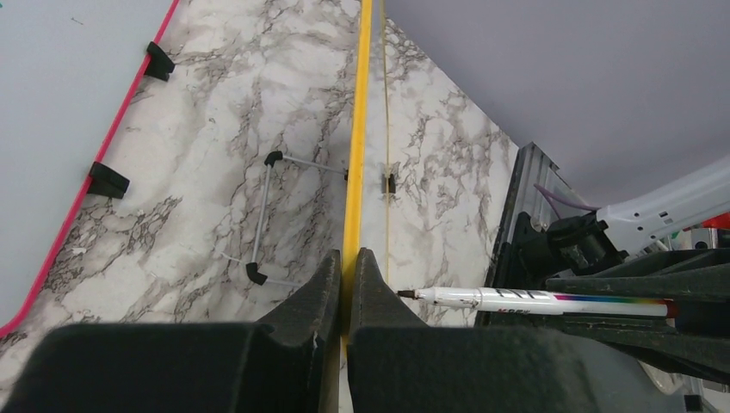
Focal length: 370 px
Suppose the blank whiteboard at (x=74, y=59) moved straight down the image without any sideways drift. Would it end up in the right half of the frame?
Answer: no
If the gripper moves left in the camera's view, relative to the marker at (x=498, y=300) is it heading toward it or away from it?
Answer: away from it
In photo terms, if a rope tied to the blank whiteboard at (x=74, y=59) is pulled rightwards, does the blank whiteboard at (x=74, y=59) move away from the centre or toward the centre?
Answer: toward the centre
